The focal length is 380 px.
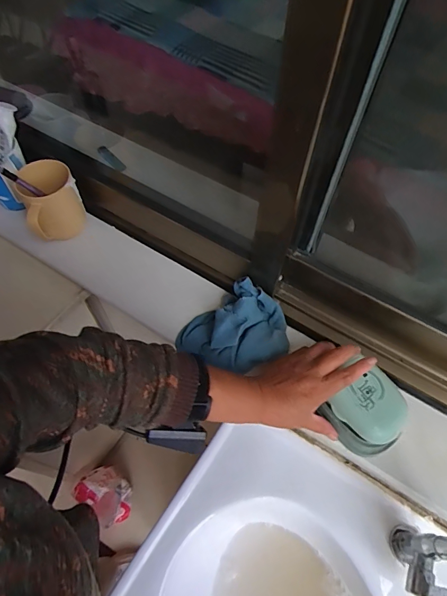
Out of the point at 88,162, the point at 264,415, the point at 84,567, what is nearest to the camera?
the point at 84,567

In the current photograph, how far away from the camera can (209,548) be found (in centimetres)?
57.4

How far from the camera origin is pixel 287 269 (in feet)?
1.78

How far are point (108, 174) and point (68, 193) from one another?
8.5 centimetres

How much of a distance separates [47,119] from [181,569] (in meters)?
0.73

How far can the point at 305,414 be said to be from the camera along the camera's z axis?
1.505 feet

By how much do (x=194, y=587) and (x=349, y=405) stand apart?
1.164ft

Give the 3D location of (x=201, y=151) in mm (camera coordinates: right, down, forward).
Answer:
(-100, -668, 1742)

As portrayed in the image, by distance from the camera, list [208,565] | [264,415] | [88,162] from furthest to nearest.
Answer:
[88,162], [208,565], [264,415]

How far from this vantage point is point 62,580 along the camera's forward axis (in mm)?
247

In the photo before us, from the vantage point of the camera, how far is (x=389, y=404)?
1.531 feet

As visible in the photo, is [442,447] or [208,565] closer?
[442,447]

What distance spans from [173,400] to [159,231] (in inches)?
12.47

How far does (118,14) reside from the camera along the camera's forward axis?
5.442 feet

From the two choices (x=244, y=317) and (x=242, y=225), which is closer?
(x=244, y=317)

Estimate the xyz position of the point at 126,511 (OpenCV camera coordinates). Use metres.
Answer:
(-0.281, 0.615, 1.102)

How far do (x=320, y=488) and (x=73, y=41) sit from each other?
5.586 ft

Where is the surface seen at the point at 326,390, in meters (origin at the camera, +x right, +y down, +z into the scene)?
(0.123, 0.110, 0.454)

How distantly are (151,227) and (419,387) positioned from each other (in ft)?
1.54

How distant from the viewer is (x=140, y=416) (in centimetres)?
38.8

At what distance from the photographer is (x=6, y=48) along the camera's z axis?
79.6 cm

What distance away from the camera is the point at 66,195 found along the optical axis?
1.915 feet

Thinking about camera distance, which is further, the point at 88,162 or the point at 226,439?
the point at 88,162
